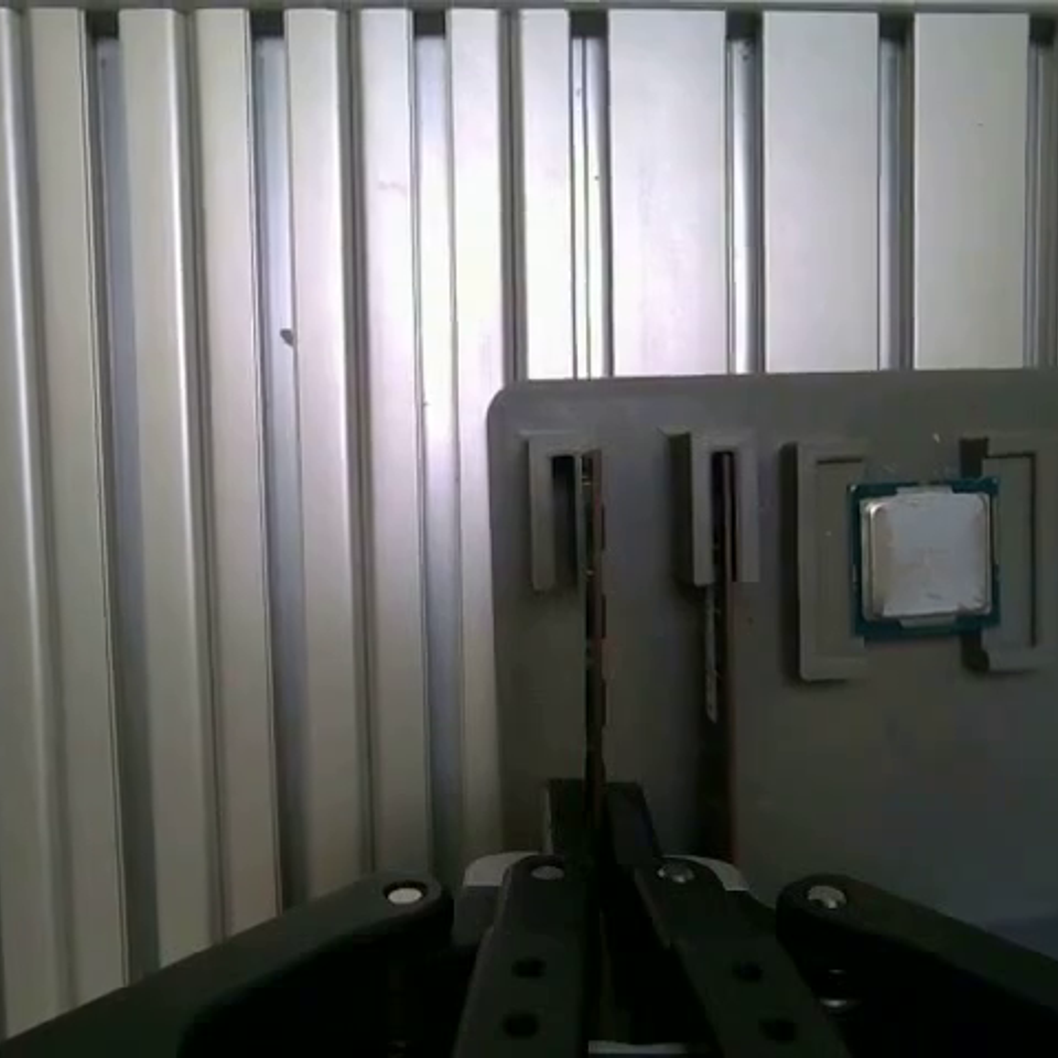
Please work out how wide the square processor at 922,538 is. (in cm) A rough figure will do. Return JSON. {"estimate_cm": 3}
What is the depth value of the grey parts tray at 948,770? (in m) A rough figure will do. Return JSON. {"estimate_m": 0.22}
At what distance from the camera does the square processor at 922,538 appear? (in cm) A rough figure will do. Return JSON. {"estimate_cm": 21}
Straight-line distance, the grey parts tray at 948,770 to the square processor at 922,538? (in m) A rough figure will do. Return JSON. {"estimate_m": 0.06}
